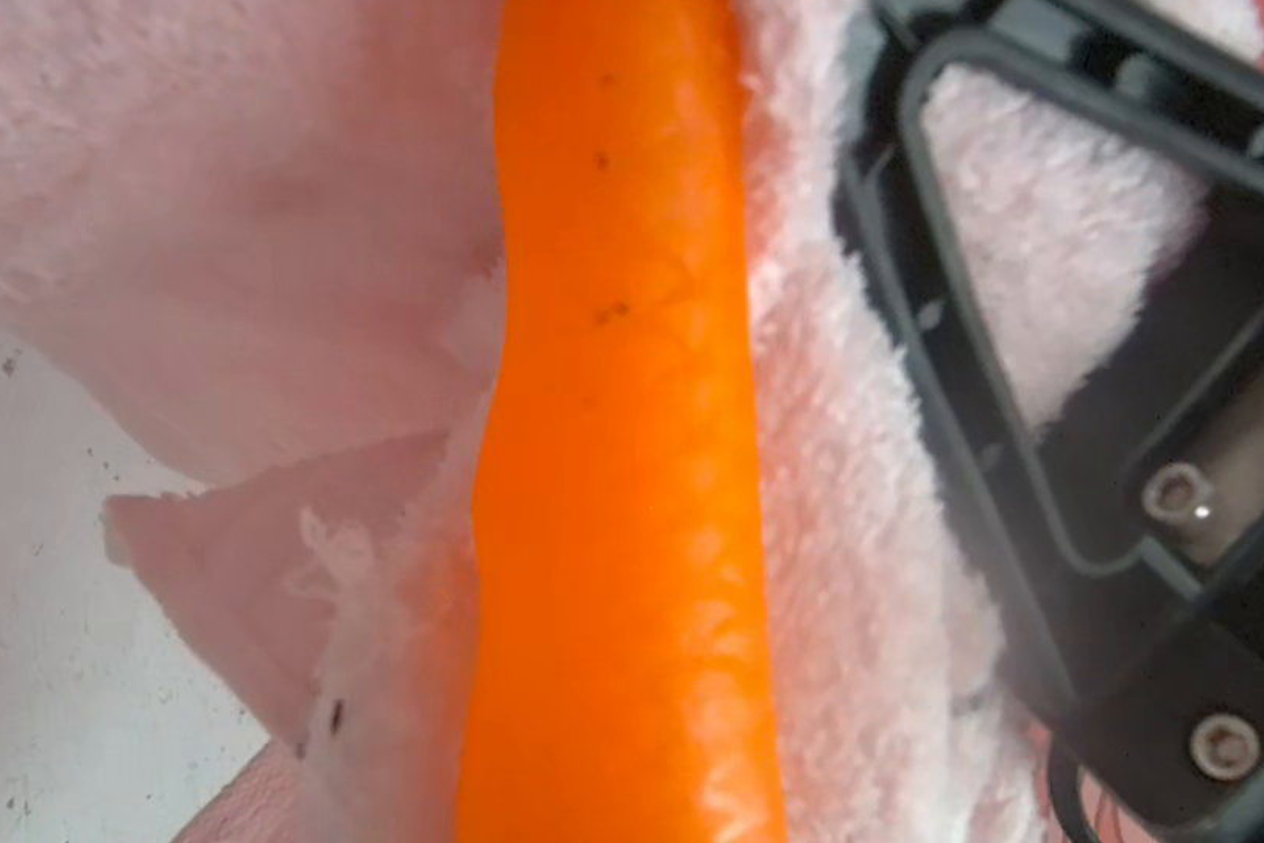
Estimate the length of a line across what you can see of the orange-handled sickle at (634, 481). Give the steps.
Physical size ~ 2.3 cm
Endpoints: (477, 480), (757, 483)
Size in the image = sqrt((757 - 477)**2 + (483 - 480)**2) = 280 px
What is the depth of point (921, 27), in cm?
8.3
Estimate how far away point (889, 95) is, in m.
0.084
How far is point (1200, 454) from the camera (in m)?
0.111
